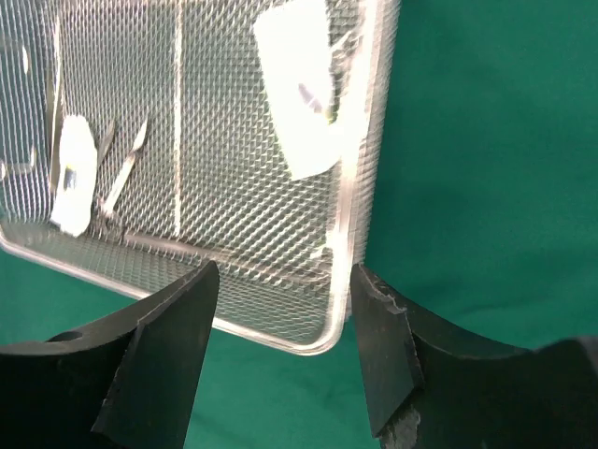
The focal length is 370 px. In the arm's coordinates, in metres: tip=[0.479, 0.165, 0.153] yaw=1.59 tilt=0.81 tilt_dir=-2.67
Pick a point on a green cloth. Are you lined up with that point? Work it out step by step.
Green cloth: pixel (484, 233)
Where the gripper would land, going straight down: (339, 240)
Error right in the image ≈ 0.077 m
Error up in the image ≈ 0.001 m
Image right, in the arm's axes = (cos(yaw), sin(yaw)) = (cos(1.59), sin(1.59)) = (-0.019, 1.000)
Image up, in the arm's axes = (-sin(yaw), cos(yaw)) = (-1.000, -0.019)
Move = error right × image right + error up × image up = 0.077 × (-0.019, 1.000) + 0.001 × (-1.000, -0.019) = (-0.002, 0.077) m
Target = tip + move = (0.479, 0.165) + (-0.002, 0.077) = (0.477, 0.242) m
Length of the move = √((-0.002)² + 0.077²) = 0.077 m
Lined up (within 0.02 m)? 0.077 ≥ 0.02, so no
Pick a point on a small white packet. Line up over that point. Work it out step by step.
Small white packet: pixel (291, 30)
Where the gripper would land, going straight down: (339, 240)
Error right in the image ≈ -0.055 m
Error up in the image ≈ 0.136 m
Image right, in the arm's axes = (cos(yaw), sin(yaw)) = (cos(1.59), sin(1.59)) = (-0.019, 1.000)
Image up, in the arm's axes = (-sin(yaw), cos(yaw)) = (-1.000, -0.019)
Move = error right × image right + error up × image up = -0.055 × (-0.019, 1.000) + 0.136 × (-1.000, -0.019) = (-0.135, -0.058) m
Target = tip + move = (0.479, 0.165) + (-0.135, -0.058) = (0.344, 0.107) m
Length of the move = √((-0.135)² + (-0.058)²) = 0.147 m
Already lined up (within 0.02 m)? 0.147 ≥ 0.02, so no
